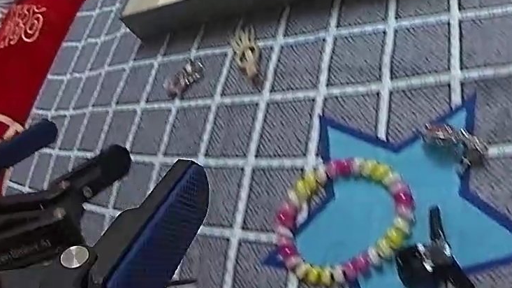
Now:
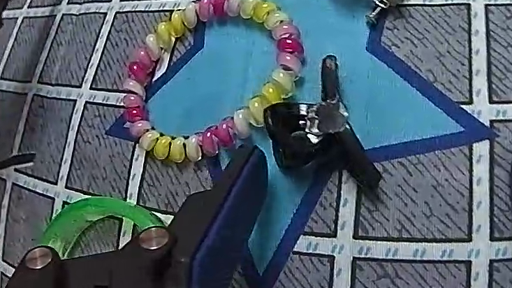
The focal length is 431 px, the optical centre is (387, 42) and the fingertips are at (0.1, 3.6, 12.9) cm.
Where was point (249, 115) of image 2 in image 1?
[379, 250]
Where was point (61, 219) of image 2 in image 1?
out of view
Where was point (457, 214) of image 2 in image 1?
out of view
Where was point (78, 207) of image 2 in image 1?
out of view
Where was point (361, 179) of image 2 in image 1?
[461, 287]
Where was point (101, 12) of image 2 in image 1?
[239, 166]
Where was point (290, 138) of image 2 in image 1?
[411, 266]
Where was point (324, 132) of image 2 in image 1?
[435, 263]
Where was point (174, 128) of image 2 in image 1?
[321, 260]
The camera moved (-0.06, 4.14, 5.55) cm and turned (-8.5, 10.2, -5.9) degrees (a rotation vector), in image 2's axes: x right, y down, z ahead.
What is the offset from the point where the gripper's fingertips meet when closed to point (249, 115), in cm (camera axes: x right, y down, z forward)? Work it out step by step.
Match in image 1: (379, 250)
Lens distortion: too large to triangulate
Depth ≈ 13.2 cm
Right of the camera ≈ -4.4 cm
Down from the camera ≈ 2.4 cm
Offset = (right, down, depth) − fingertips = (-4.4, 2.4, 13.2) − (0.1, 3.6, 12.9) = (-4.5, -1.2, 0.3) cm
Would closing now pinch that exact spot? maybe
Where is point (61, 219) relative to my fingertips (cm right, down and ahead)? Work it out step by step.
Match in image 1: out of view, so can't triangulate
Depth ≈ 11.0 cm
Right of the camera ≈ -11.5 cm
Down from the camera ≈ 6.2 cm
Offset = (right, down, depth) − fingertips = (-11.5, 6.2, 11.0) − (0.1, 3.6, 12.9) = (-11.6, 2.6, -1.9) cm
Would closing now pinch that exact spot? no
